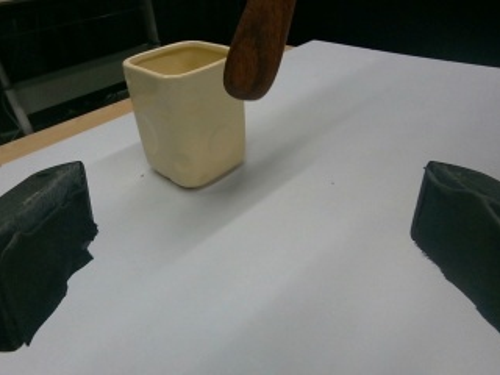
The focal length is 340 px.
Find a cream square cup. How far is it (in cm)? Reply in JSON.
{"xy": [189, 116], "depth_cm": 26.7}
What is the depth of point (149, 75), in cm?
25.9
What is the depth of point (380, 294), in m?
0.217
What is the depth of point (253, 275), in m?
0.236
